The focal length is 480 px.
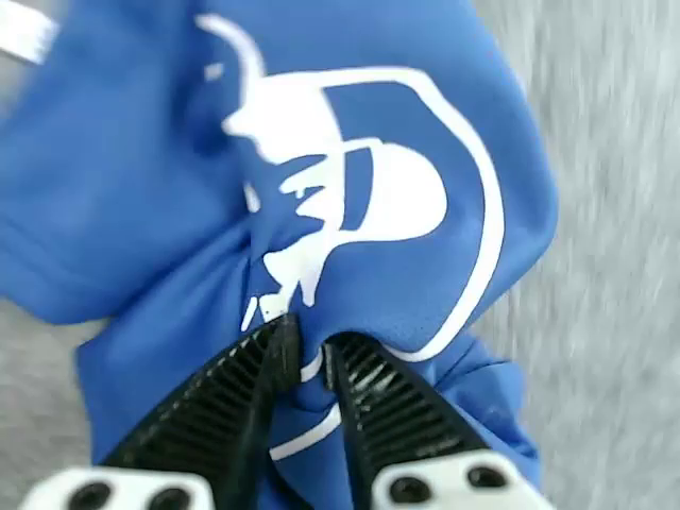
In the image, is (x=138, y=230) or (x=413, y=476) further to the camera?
(x=138, y=230)

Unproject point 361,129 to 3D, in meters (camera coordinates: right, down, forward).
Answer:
(0.009, -0.035, 0.138)

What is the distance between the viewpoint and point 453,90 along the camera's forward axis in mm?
134

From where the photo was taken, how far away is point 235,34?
13.5cm

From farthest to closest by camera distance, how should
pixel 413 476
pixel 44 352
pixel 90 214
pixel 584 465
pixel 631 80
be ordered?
1. pixel 584 465
2. pixel 631 80
3. pixel 44 352
4. pixel 90 214
5. pixel 413 476

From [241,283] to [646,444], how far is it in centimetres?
20.1

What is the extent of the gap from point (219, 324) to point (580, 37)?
0.539ft

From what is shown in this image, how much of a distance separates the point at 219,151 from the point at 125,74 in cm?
3.2

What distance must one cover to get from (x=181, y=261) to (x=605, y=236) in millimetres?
164

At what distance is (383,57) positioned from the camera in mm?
134

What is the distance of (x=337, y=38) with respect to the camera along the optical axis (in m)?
0.133

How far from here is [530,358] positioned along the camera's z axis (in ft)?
0.649

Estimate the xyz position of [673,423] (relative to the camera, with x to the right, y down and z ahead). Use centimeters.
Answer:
(15.7, 7.9, 22.0)

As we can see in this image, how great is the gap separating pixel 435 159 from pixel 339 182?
0.091 feet

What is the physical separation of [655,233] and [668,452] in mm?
105

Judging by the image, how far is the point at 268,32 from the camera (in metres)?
0.134

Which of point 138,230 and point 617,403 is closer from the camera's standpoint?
point 138,230

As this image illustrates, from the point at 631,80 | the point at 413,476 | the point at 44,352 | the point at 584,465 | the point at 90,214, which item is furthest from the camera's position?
the point at 584,465

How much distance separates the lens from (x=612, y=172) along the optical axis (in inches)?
7.54

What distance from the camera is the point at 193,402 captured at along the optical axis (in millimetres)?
96

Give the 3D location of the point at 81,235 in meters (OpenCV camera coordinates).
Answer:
(-0.069, -0.004, 0.135)

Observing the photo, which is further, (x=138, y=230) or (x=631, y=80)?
(x=631, y=80)

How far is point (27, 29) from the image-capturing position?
0.143 meters
